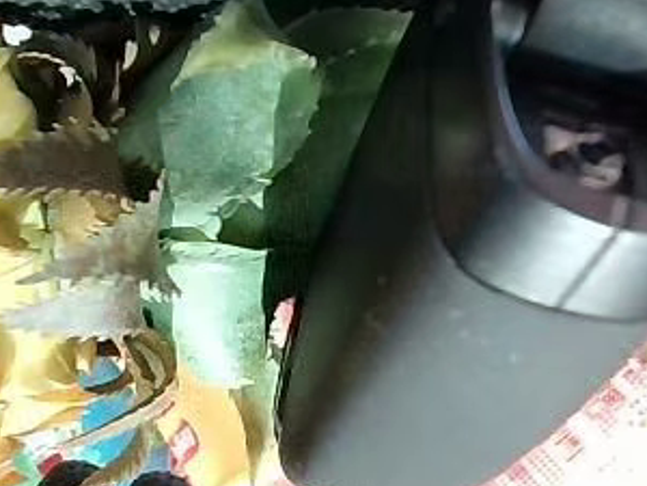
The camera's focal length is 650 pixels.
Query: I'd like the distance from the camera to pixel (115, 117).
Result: I'd estimate 95 millimeters.
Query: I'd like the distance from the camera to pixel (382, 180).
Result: I'd estimate 65 millimeters.
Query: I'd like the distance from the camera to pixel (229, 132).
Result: I'd estimate 84 millimeters.
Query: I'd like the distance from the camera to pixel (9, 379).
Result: I'd estimate 95 millimeters.
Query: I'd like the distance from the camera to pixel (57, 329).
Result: I'd estimate 92 millimeters.
